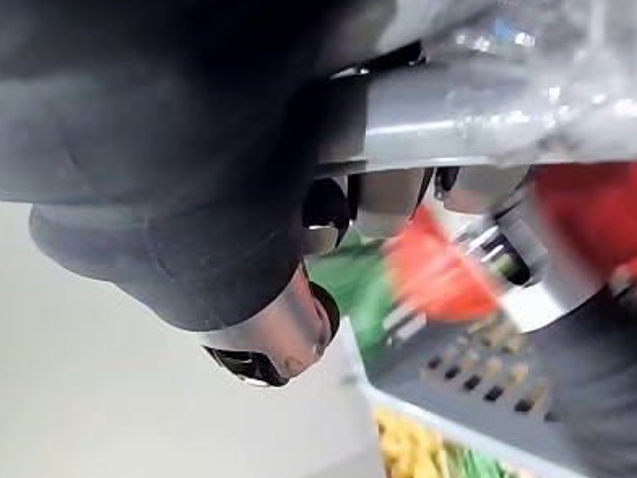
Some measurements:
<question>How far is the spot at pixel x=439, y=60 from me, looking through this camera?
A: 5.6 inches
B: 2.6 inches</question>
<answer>B</answer>
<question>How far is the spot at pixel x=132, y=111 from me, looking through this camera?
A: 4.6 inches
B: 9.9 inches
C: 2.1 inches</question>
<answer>C</answer>
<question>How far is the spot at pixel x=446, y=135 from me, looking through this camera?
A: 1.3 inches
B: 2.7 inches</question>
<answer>B</answer>
